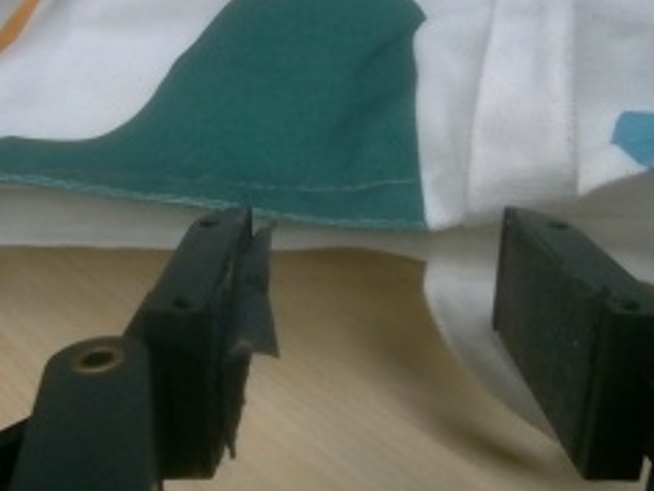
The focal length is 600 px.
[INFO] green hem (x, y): (151, 176)
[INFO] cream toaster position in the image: No cream toaster in this image.
